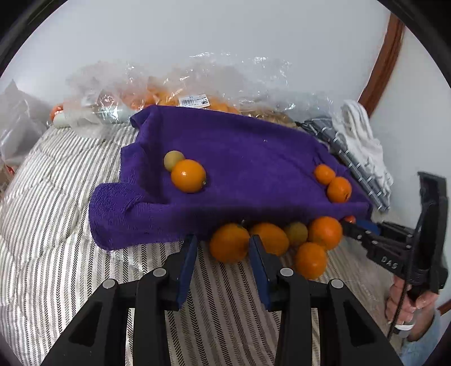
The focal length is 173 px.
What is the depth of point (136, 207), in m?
0.106
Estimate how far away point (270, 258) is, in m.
0.089
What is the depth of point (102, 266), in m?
0.103
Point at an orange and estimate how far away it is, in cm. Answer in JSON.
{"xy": [230, 242], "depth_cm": 11.9}
